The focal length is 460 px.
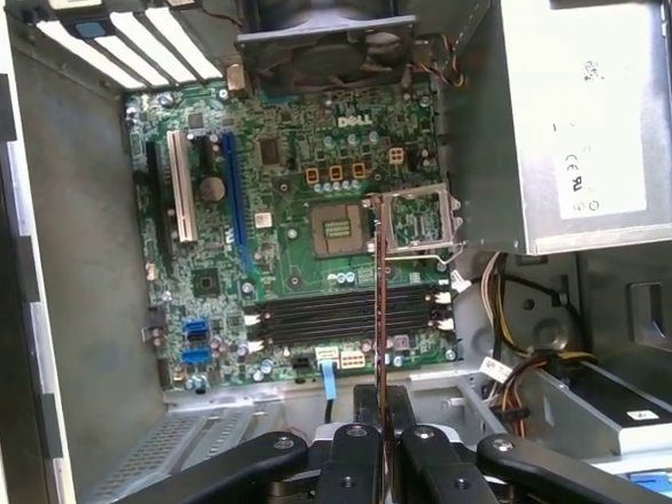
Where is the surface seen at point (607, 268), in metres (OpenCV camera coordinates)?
(0.194, 0.011, 0.317)

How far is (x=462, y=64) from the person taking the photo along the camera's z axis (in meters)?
0.289

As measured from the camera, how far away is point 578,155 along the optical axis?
21.7 cm

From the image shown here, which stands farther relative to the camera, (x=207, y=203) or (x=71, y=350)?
(x=207, y=203)

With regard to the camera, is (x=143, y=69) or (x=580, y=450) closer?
(x=580, y=450)

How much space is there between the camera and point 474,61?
265 millimetres

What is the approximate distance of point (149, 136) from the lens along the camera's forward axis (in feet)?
1.205

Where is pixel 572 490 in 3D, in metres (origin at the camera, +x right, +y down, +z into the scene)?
(0.047, 0.047, 0.087)

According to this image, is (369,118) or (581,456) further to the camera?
(369,118)

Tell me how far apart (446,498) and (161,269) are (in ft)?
1.088

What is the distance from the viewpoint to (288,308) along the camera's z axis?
363 mm

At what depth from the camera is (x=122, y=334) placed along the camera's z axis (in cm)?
33.2

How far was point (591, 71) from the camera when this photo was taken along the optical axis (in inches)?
8.47

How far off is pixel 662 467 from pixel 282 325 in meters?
0.257

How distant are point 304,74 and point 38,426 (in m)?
0.238

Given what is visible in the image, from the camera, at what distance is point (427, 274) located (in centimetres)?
36.2

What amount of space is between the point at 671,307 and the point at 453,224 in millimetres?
149

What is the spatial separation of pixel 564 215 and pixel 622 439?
0.116 metres

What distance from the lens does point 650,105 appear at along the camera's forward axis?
0.214m

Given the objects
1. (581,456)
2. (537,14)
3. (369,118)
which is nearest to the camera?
(537,14)

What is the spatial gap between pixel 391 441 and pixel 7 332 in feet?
0.632

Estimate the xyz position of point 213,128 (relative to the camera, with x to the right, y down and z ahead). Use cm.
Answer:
(-9.8, -9.9, 36.6)

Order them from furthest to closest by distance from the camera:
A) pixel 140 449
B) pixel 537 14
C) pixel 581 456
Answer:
1. pixel 140 449
2. pixel 581 456
3. pixel 537 14
